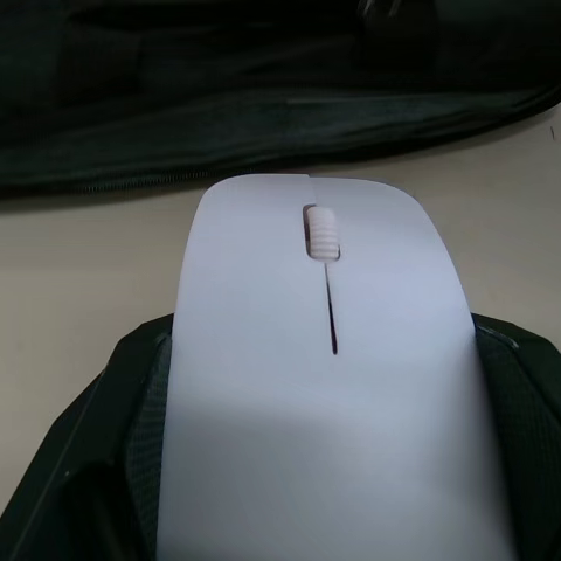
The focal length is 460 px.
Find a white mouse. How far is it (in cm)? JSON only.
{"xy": [329, 433], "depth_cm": 6.9}
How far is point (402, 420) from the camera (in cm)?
7.2
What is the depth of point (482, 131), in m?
0.233
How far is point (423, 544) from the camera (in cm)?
6.4
